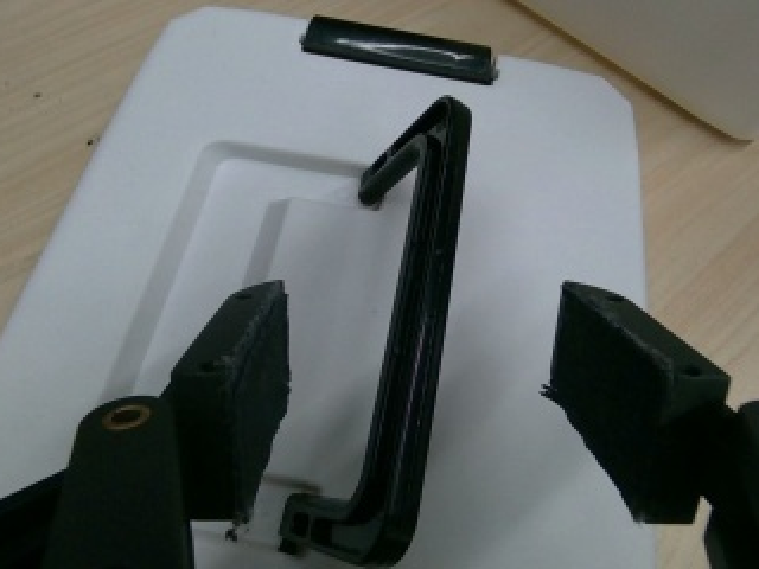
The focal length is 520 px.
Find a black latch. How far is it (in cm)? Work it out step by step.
Location: (399, 48)
Opposite edges: (307, 33), (494, 67)
Size in the image = sqrt((494 - 307)^2 + (67 - 33)^2) = 190 px
True size: about 6.8 cm
Depth = focal length * true size / size in the image = 520 * 6.8 / 190 = 18.6 cm
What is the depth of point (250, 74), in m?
0.178
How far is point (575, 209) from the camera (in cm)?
16.5
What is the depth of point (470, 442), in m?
0.136
